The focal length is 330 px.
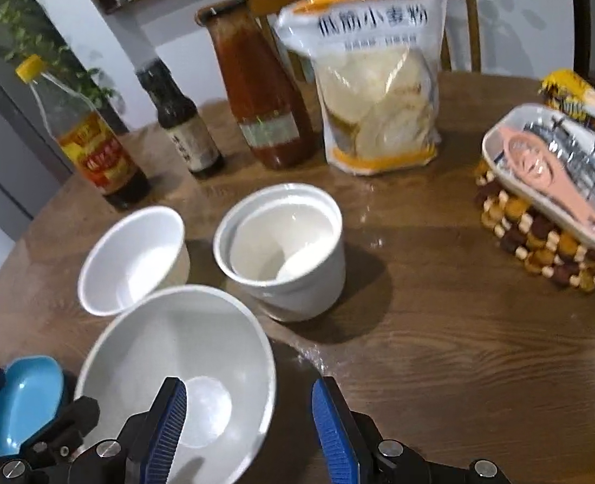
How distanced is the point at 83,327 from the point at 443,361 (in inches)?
13.23

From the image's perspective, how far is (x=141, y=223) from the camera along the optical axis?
302 millimetres

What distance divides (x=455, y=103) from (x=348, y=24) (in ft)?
0.725

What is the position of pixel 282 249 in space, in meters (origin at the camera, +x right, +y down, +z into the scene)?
(-0.011, 0.006, 0.262)

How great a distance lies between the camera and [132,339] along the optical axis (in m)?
0.209

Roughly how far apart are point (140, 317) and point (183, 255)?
0.064m

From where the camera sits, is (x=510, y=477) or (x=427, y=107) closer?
(x=510, y=477)

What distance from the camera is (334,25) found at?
23.4 cm

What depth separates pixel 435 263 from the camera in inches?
9.48

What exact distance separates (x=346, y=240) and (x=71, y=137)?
0.323 metres

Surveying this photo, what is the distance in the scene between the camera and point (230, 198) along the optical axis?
35.4 centimetres

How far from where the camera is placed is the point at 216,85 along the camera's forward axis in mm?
1355

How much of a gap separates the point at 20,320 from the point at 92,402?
1.152 feet

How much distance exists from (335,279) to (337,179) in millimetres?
146

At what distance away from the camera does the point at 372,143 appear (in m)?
0.287

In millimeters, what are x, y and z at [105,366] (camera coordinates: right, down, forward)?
(-134, 85, 194)

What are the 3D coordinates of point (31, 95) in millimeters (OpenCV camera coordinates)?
(-963, -623, 887)

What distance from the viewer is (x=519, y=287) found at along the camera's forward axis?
208mm

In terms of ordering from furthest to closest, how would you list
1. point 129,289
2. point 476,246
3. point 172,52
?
point 172,52, point 129,289, point 476,246

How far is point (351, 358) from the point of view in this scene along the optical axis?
0.209 metres

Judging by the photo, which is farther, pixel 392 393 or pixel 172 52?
pixel 172 52

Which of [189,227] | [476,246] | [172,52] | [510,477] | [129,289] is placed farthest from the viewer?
[172,52]
